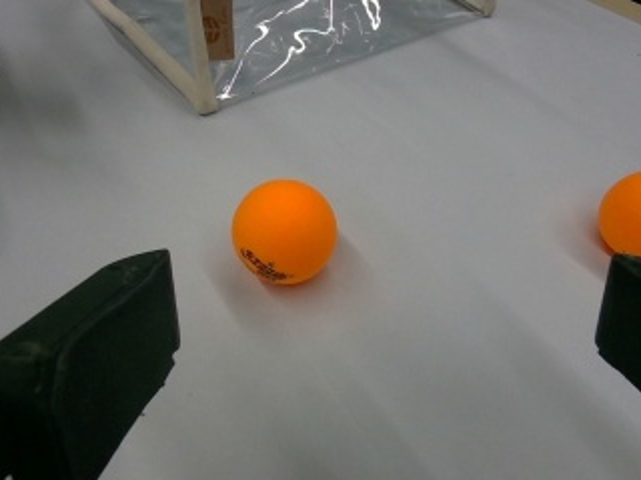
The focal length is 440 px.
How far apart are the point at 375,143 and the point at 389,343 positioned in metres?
0.118

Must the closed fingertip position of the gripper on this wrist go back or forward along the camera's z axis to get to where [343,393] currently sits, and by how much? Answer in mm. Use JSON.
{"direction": "forward", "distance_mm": 39}

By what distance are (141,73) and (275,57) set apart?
0.084 meters

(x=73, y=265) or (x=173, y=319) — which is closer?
(x=173, y=319)

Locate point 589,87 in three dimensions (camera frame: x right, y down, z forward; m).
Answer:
(0.179, -0.102, 0.276)

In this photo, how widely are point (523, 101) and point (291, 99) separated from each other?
145mm

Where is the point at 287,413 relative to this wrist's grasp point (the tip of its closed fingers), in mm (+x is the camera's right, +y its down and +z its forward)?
(-27, 52, 35)

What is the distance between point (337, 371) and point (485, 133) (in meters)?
0.166

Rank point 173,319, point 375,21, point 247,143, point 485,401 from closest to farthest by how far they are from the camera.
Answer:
point 173,319, point 485,401, point 247,143, point 375,21

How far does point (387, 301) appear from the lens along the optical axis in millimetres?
174

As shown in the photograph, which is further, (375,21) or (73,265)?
(375,21)

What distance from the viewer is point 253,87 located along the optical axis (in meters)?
0.268

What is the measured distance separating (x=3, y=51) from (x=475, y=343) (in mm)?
331

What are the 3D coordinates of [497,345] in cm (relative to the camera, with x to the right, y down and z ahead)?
(6.8, 4.0, 16.1)

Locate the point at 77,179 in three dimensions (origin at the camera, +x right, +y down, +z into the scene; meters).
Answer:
(-0.117, -0.029, 0.217)

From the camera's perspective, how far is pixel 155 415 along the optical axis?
0.482 feet

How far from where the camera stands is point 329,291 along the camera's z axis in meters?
0.177

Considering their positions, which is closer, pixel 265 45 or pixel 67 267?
pixel 67 267

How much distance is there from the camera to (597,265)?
0.606 feet

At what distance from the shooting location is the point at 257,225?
0.506 feet

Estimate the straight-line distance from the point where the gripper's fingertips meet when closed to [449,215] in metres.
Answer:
0.104

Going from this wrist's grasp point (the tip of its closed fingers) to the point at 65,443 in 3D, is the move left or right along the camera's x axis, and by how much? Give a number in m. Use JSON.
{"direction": "left", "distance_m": 0.049}

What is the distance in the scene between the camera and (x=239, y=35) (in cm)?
30.6

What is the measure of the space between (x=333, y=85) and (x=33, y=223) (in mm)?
177

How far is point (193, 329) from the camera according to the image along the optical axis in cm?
16.7

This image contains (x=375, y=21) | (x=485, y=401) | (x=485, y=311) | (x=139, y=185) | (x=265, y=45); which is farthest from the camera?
(x=375, y=21)

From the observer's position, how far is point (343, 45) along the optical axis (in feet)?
1.000
